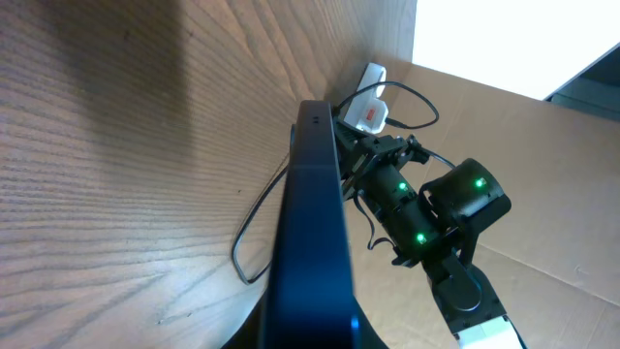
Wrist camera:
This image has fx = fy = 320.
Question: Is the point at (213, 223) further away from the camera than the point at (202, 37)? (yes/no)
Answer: Yes.

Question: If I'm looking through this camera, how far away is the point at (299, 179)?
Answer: 0.088m.

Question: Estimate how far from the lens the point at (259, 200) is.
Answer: 0.352m.

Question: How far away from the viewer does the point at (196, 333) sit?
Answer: 0.354m.

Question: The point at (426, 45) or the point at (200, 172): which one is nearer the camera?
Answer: The point at (200, 172).

